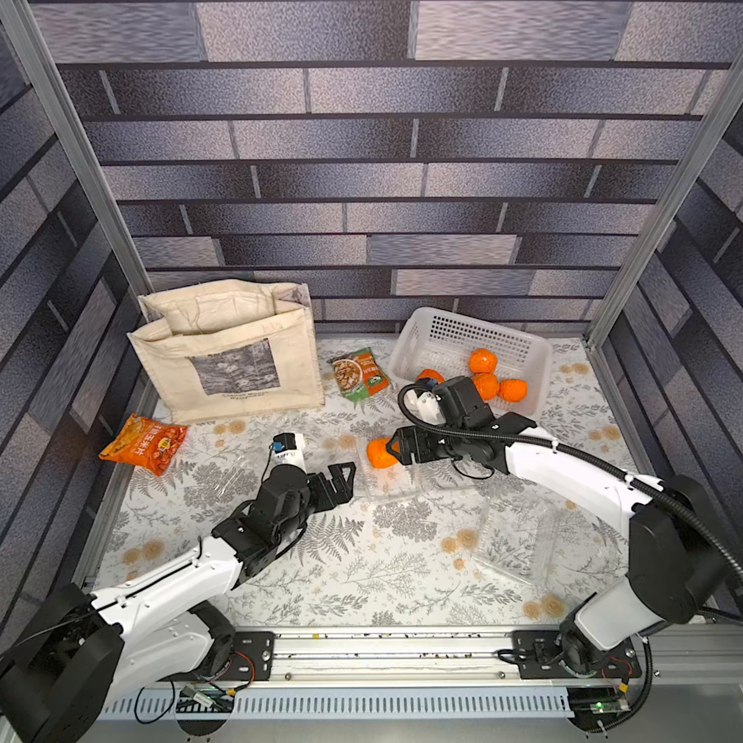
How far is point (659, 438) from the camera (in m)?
1.012
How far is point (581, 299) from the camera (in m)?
1.193
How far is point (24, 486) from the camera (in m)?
0.748
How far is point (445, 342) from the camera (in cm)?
119.2
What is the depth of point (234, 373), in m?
0.961
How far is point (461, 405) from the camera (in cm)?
68.1
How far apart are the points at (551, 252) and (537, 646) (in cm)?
84.4
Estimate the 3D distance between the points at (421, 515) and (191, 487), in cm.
48.9
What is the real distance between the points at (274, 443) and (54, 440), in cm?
41.7
